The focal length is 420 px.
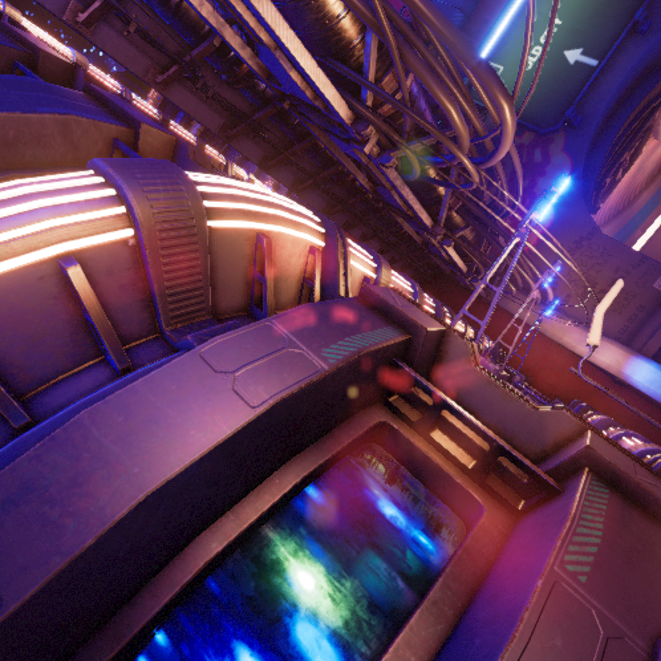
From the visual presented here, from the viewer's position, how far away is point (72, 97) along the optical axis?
5933 mm

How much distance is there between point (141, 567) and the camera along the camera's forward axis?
2.36 m

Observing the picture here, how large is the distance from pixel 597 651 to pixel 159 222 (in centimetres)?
365

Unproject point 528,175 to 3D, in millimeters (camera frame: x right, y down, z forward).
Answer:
(10254, -7909, 21195)

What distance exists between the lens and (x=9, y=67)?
7047 millimetres

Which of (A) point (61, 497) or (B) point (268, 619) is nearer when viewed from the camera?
(A) point (61, 497)

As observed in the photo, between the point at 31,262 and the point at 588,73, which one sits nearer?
the point at 31,262

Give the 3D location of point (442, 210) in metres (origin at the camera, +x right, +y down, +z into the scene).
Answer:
(2.96, -3.11, 10.92)

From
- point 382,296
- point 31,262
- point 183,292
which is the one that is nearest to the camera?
point 31,262

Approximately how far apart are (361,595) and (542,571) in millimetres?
1074

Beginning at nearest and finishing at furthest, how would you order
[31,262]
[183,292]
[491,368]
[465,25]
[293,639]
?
1. [293,639]
2. [31,262]
3. [183,292]
4. [491,368]
5. [465,25]

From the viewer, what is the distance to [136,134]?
5837 mm

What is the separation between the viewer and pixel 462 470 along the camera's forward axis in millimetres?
3223

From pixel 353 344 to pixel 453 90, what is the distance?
5.43 m

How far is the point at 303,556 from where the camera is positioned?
2.67 metres

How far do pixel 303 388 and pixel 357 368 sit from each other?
1.83ft

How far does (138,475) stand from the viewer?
88.4 inches

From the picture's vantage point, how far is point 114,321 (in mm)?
3317

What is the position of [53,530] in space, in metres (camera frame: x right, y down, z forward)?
(-1.32, 0.96, 2.14)

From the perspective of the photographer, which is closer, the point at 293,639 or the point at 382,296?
the point at 293,639

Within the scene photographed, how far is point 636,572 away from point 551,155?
23214 millimetres

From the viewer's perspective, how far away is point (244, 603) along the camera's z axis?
2.50 meters

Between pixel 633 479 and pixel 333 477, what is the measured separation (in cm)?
212
